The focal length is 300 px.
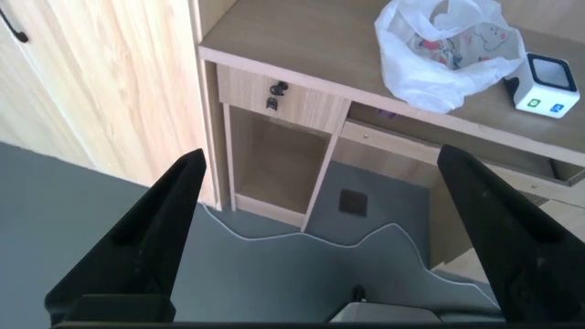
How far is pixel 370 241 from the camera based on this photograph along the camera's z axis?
116.8 cm

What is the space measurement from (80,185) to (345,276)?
1072 millimetres

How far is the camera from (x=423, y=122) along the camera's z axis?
70.0cm

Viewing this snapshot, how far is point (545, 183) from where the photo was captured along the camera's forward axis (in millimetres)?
650

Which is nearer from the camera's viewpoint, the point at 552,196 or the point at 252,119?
the point at 552,196

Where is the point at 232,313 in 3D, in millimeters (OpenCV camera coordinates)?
(-188, 455, 961)

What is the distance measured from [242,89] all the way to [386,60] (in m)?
0.31

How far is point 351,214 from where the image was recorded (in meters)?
1.23

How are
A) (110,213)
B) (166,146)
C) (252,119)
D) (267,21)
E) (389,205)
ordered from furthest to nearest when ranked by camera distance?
(389,205) > (110,213) > (252,119) > (166,146) > (267,21)

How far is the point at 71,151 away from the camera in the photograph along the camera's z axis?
1046mm

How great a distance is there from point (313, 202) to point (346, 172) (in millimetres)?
427

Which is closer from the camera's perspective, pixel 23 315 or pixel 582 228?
pixel 582 228

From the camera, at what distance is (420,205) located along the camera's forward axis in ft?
4.25

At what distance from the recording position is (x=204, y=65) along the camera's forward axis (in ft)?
2.10

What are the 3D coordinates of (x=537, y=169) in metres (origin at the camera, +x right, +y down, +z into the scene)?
(0.563, -0.009, 0.672)

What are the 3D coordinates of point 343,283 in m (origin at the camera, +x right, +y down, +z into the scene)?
(0.186, 0.395, 1.061)

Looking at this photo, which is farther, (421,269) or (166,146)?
(421,269)

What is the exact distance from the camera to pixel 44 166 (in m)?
1.19

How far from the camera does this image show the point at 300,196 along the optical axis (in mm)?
1101

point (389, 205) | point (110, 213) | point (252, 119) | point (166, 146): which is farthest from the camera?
point (389, 205)

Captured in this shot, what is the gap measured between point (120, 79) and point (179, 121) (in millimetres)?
165

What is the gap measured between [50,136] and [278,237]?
0.86 m

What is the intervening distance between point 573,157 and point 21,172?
1701mm
